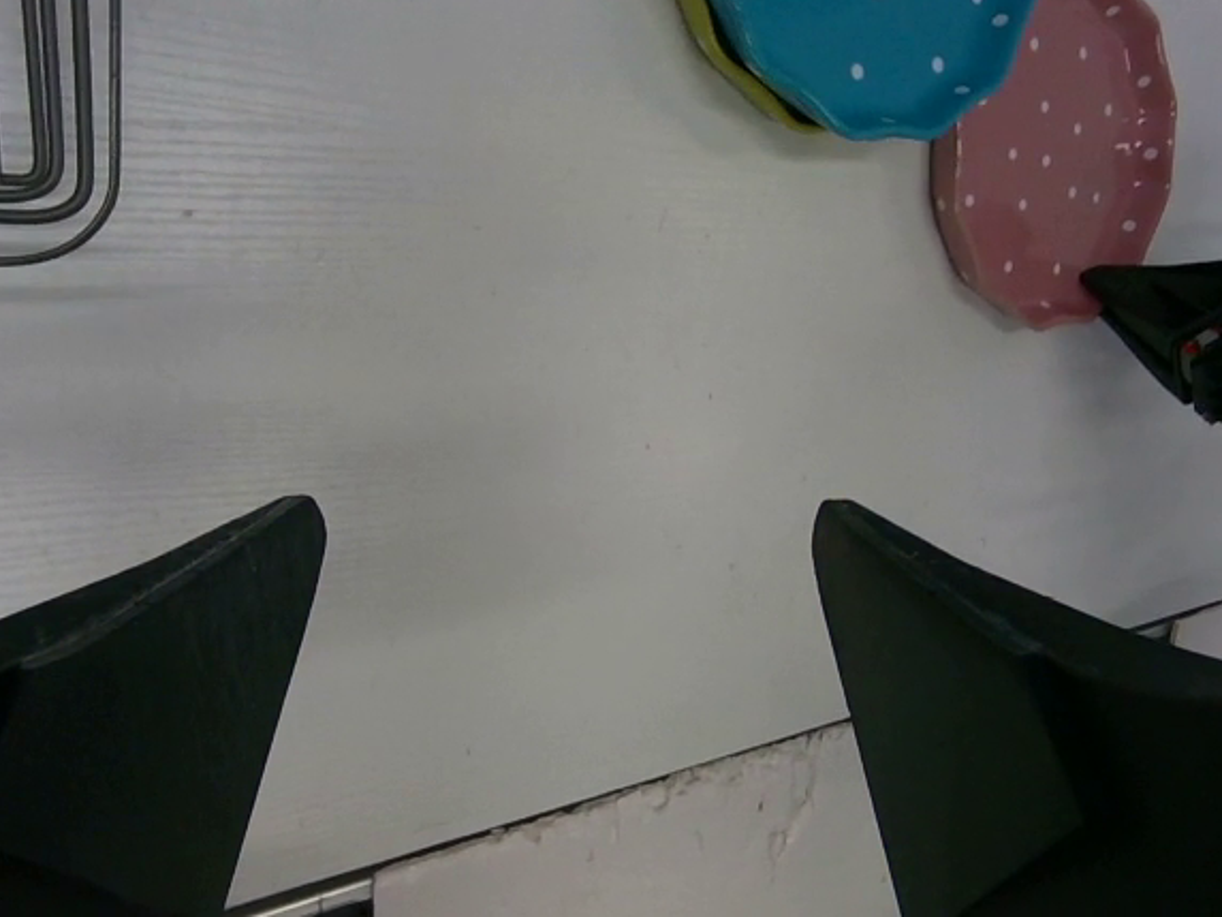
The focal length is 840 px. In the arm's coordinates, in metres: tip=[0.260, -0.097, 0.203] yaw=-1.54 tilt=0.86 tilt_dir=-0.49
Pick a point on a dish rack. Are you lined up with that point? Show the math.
Dish rack: pixel (20, 180)
Going straight down, the gripper lands at: (331, 390)
Error right in the image ≈ -0.091 m
Error up in the image ≈ 0.072 m
Image right, in the arm's axes = (cos(yaw), sin(yaw)) = (cos(-1.54), sin(-1.54)) = (0.031, -1.000)
Image up, in the arm's axes = (-sin(yaw), cos(yaw)) = (1.000, 0.031)
Move = error right × image right + error up × image up = -0.091 × (0.031, -1.000) + 0.072 × (1.000, 0.031) = (0.069, 0.093) m
Goal = tip + move = (0.260, -0.097) + (0.069, 0.093) = (0.329, -0.004) m
Distance to move = √(0.069² + 0.093²) = 0.116 m
Lined up (within 0.02 m)? 0.116 ≥ 0.02, so no
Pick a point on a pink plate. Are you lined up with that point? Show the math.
Pink plate: pixel (1050, 180)
Going straight down, the gripper lands at: (331, 390)
Error right in the image ≈ 0.397 m
Error up in the image ≈ 0.096 m
Image right, in the arm's axes = (cos(yaw), sin(yaw)) = (cos(-1.54), sin(-1.54)) = (0.031, -1.000)
Image up, in the arm's axes = (-sin(yaw), cos(yaw)) = (1.000, 0.031)
Move = error right × image right + error up × image up = 0.397 × (0.031, -1.000) + 0.096 × (1.000, 0.031) = (0.108, -0.394) m
Goal = tip + move = (0.260, -0.097) + (0.108, -0.394) = (0.368, -0.491) m
Distance to move = √(0.108² + (-0.394)²) = 0.409 m
Lined up (within 0.02 m)? 0.409 ≥ 0.02, so no
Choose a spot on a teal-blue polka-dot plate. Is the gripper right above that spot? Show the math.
Teal-blue polka-dot plate: pixel (874, 7)
Going straight down, the gripper lands at: (331, 390)
Error right in the image ≈ 0.230 m
Error up in the image ≈ 0.158 m
Image right, in the arm's axes = (cos(yaw), sin(yaw)) = (cos(-1.54), sin(-1.54)) = (0.031, -1.000)
Image up, in the arm's axes = (-sin(yaw), cos(yaw)) = (1.000, 0.031)
Move = error right × image right + error up × image up = 0.230 × (0.031, -1.000) + 0.158 × (1.000, 0.031) = (0.165, -0.225) m
Goal = tip + move = (0.260, -0.097) + (0.165, -0.225) = (0.425, -0.322) m
Distance to move = √(0.165² + (-0.225)²) = 0.279 m
Lined up (within 0.02 m)? 0.279 ≥ 0.02, so no
